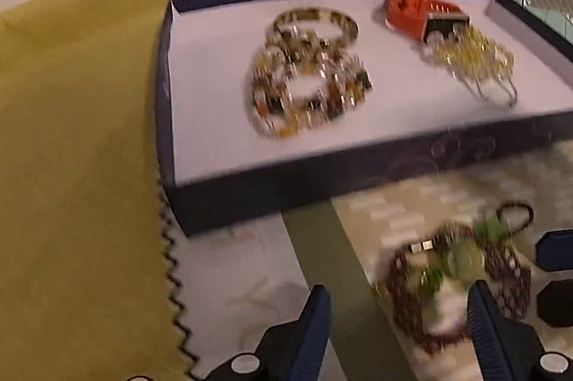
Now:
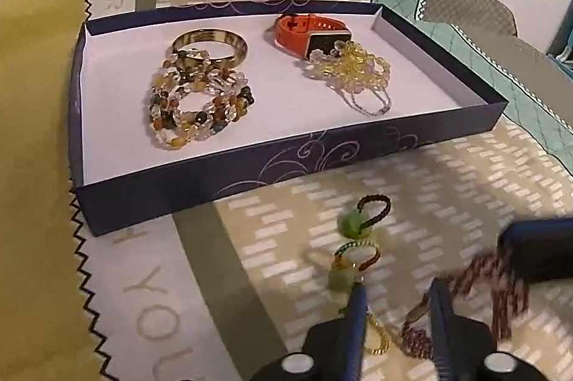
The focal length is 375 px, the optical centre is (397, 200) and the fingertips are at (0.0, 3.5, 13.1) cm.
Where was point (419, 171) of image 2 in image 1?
[551, 173]
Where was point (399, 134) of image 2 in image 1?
[533, 131]
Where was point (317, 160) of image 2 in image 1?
[450, 157]
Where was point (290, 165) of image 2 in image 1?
[421, 162]
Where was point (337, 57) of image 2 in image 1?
[457, 42]
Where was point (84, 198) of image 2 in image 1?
[175, 194]
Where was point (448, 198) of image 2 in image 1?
out of view
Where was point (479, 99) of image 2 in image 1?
out of view
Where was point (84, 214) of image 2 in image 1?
[174, 212]
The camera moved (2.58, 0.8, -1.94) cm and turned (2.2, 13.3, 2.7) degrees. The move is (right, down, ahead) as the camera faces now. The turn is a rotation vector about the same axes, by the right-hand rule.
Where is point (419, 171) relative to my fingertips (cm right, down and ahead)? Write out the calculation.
In image 1: (551, 173)
Lens distortion: too large to triangulate
Depth by eye: about 24.1 cm
Right of the camera = (x - centre x) * depth / focal length = (419 - 397) * 24.1 / 375 = 1.4 cm
Down from the camera = (y - centre y) * depth / focal length = (171 - 200) * 24.1 / 375 = -1.9 cm
From the fingertips = (right, down, depth) - fingertips = (1.4, -1.9, 24.1) - (0.0, 3.5, 13.1) = (1.4, -5.4, 11.0) cm
Would closing now pinch that exact spot? no
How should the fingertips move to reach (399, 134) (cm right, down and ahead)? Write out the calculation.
In image 1: (533, 131)
Lens distortion: too large to triangulate
Depth by eye: about 22.7 cm
Right of the camera = (x - centre x) * depth / focal length = (399 - 397) * 22.7 / 375 = 0.1 cm
Down from the camera = (y - centre y) * depth / focal length = (134 - 200) * 22.7 / 375 = -4.0 cm
From the fingertips = (right, down, depth) - fingertips = (0.1, -4.0, 22.7) - (0.0, 3.5, 13.1) = (0.1, -7.5, 9.6) cm
Would closing now pinch that exact spot? no
